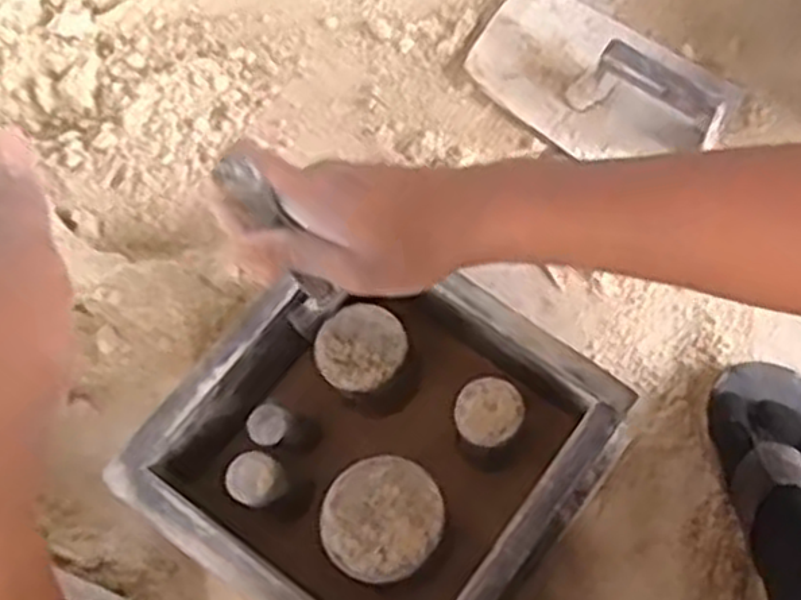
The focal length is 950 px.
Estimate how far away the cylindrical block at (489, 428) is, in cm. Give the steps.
Opposite edges: (489, 375), (489, 469)
Actual span ≈ 6.3 cm
Span in the image = 469 - 375 = 94 px
Distance from the camera = focal length · actual span / span in the image = 950 · 6.3 / 94 = 63.7 cm
